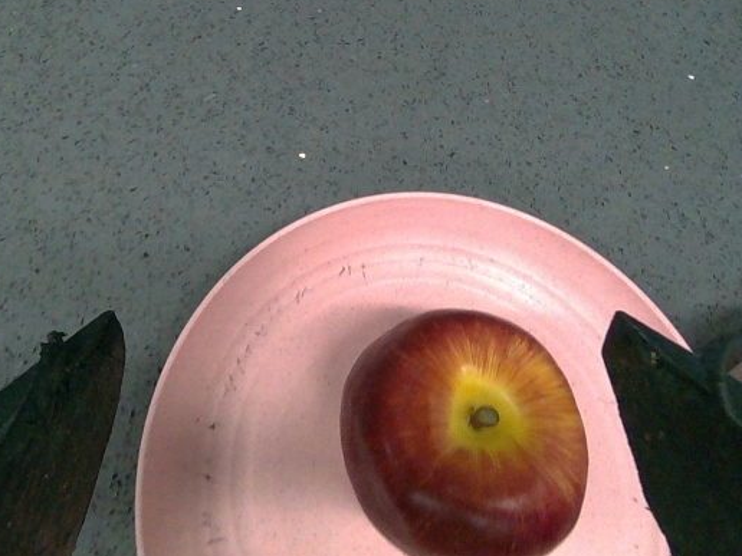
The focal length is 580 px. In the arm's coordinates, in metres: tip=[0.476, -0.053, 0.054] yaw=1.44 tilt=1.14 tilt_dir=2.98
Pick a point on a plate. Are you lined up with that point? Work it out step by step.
Plate: pixel (242, 474)
Where the gripper would land if it went straight down: (298, 488)
Gap right in the image ~ -0.022 m
Gap up in the image ~ 0.003 m
Image right, in the arm's axes = (cos(yaw), sin(yaw)) = (cos(1.44), sin(1.44)) = (0.130, 0.991)
Image up, in the arm's axes = (-sin(yaw), cos(yaw)) = (-0.991, 0.130)
Move = gap right * image right + gap up * image up = -0.022 * (0.130, 0.991) + 0.003 * (-0.991, 0.130) = (-0.006, -0.021) m
New position = tip + move = (0.476, -0.053) + (-0.006, -0.021) = (0.470, -0.074) m
Distance to move = sqrt((-0.006)**2 + (-0.021)**2) = 0.022 m
Lined up (within 0.02 m)? 0.022 >= 0.02, so no
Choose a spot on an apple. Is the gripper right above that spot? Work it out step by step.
Apple: pixel (463, 436)
Where the gripper would land if it went straight down: (298, 488)
Gap right in the image ~ 0.041 m
Gap up in the image ~ 0.002 m
Image right, in the arm's axes = (cos(yaw), sin(yaw)) = (cos(1.44), sin(1.44)) = (0.130, 0.991)
Image up, in the arm's axes = (-sin(yaw), cos(yaw)) = (-0.991, 0.130)
Move = gap right * image right + gap up * image up = 0.041 * (0.130, 0.991) + 0.002 * (-0.991, 0.130) = (0.003, 0.041) m
New position = tip + move = (0.476, -0.053) + (0.003, 0.041) = (0.479, -0.012) m
Distance to move = sqrt(0.003**2 + 0.041**2) = 0.041 m
Lined up (within 0.02 m)? 0.041 >= 0.02, so no
